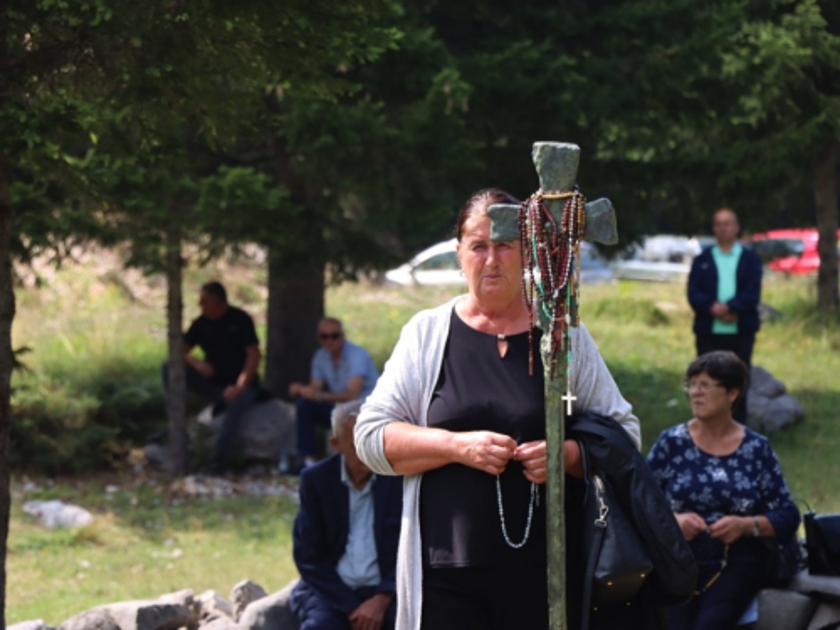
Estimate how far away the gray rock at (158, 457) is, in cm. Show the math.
Opposite edges: (156, 444), (156, 469)
Actual span ≈ 21.9 cm
Apparent span = 469 - 444 = 25 px
Focal length ≈ 2440 px
Depth = focal length × actual span / apparent span = 2440 × 21.9 / 25 = 2137.4 cm
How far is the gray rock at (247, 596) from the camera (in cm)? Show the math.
Opposite edges: (232, 616), (263, 589)
Actual span ≈ 20.0 cm
Apparent span = √((263 - 232)² + (616 - 589)²) = 41 px
Depth = focal length × actual span / apparent span = 2440 × 20.0 / 41 = 1190.2 cm
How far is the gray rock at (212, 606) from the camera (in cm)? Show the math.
Opposite edges: (199, 611), (231, 606)
Actual span ≈ 15.9 cm
Apparent span = √((231 - 199)² + (611 - 606)²) = 32 px
Depth = focal length × actual span / apparent span = 2440 × 15.9 / 32 = 1212.4 cm
